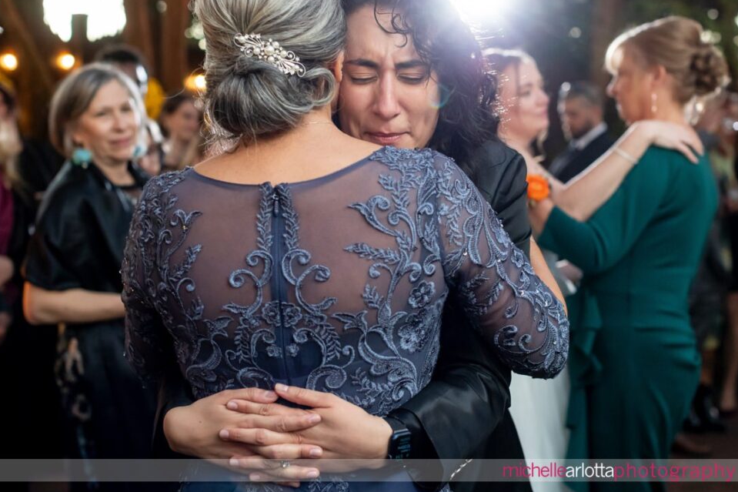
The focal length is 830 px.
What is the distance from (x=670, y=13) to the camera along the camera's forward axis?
980cm

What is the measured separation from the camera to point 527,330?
1.83m

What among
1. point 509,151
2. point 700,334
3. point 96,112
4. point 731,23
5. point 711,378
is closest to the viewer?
point 509,151

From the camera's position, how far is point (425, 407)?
1822 millimetres

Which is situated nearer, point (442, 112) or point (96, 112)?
point (442, 112)

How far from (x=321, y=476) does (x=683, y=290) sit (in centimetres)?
223

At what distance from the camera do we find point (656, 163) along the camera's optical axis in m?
3.42

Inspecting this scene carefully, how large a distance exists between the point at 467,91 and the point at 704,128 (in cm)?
485

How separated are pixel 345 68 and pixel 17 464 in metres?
4.05

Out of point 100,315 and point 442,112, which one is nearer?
point 442,112

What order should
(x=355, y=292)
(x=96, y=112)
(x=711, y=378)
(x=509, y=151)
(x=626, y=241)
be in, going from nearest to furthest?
(x=355, y=292), (x=509, y=151), (x=626, y=241), (x=96, y=112), (x=711, y=378)

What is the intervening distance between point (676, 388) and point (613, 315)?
38 centimetres

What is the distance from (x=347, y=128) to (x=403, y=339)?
2.52 ft

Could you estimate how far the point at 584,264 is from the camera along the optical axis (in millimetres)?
3397

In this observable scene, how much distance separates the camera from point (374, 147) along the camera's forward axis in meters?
1.76

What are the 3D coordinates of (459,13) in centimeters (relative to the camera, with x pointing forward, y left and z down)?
(226, -25, -63)

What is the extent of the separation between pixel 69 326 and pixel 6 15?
576 centimetres

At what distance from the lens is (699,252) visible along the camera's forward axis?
3516mm

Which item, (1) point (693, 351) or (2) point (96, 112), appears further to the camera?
(2) point (96, 112)

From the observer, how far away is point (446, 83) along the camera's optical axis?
230cm

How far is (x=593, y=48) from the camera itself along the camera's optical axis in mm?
10202

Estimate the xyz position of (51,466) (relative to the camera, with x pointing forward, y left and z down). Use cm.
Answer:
(552, 211, 146)

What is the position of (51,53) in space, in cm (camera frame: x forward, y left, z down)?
(881, 336, -204)
